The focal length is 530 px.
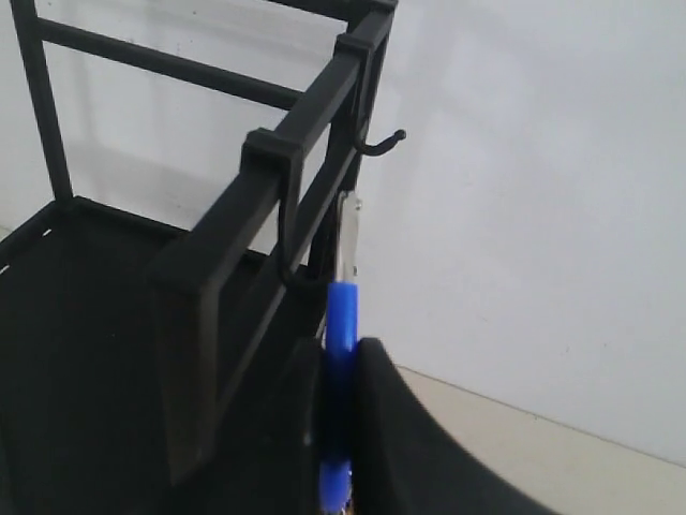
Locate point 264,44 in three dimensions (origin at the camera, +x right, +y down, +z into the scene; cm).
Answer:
(-6.0, -14.9, 41.2)

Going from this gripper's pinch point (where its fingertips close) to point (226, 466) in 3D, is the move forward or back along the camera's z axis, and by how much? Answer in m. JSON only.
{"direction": "back", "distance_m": 0.051}

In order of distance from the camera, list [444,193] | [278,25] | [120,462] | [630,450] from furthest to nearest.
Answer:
[630,450], [444,193], [278,25], [120,462]

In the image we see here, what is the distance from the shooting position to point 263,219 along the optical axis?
132 mm

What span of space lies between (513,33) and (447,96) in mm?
60

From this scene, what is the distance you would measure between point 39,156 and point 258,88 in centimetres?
35.9

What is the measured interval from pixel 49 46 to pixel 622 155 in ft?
1.579

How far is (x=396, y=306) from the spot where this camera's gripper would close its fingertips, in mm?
418

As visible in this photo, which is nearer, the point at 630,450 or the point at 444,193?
the point at 444,193

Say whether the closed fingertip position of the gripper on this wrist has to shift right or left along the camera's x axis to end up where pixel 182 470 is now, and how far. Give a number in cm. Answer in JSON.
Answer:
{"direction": "left", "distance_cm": 4.6}

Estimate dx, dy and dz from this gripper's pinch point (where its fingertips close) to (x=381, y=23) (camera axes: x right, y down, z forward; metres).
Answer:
(0.019, -0.131, 0.128)

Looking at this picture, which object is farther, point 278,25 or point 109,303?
point 278,25

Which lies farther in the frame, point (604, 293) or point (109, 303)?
point (604, 293)

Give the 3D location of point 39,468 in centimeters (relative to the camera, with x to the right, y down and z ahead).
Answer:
(-15.8, 12.1, 27.8)

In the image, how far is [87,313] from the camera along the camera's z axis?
0.360 meters

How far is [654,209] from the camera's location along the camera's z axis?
15.48 inches

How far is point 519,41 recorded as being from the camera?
0.352 meters

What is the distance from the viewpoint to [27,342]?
336mm

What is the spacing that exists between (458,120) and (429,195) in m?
0.071

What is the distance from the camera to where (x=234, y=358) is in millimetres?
163

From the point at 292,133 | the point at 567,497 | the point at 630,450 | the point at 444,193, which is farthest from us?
the point at 630,450

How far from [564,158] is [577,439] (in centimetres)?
32.1

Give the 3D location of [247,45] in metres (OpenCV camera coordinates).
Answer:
(-0.074, -0.150, 0.417)

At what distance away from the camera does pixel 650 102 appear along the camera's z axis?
0.351m

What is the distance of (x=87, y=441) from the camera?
0.962 feet

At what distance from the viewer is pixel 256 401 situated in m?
0.323

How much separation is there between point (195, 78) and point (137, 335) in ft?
0.560
